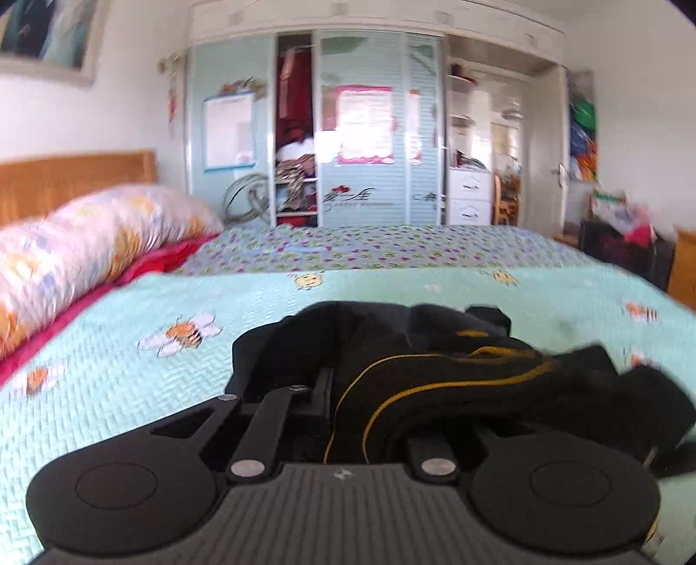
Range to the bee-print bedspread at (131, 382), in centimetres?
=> 42.7 centimetres.
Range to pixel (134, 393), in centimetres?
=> 40.5 centimetres.
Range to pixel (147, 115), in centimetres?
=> 158.2 centimetres.
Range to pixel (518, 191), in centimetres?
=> 295.9 centimetres.
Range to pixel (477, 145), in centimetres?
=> 260.5 centimetres.
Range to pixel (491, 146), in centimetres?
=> 266.2 centimetres.
